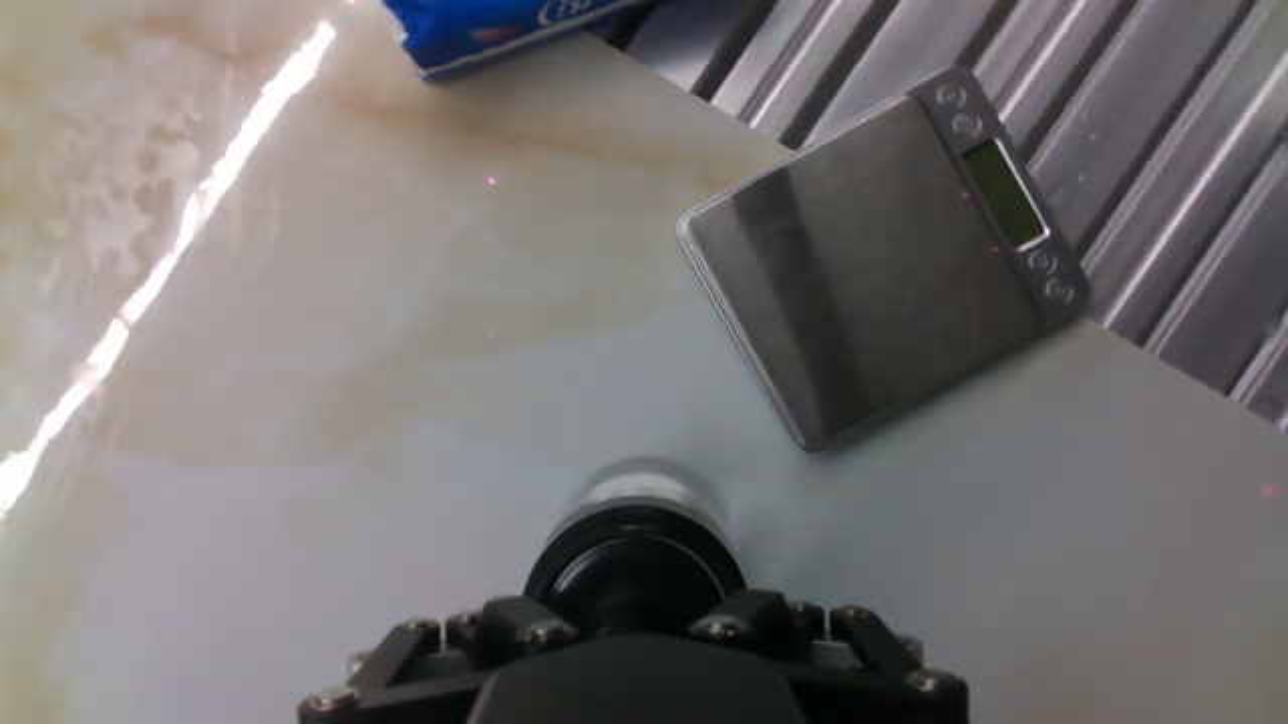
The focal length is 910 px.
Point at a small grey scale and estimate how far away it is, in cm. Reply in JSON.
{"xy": [882, 258], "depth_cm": 34.0}
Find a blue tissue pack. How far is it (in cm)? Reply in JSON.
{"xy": [449, 49], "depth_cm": 32.9}
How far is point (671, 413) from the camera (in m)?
0.356
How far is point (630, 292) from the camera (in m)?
0.356
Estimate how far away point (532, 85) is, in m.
0.357
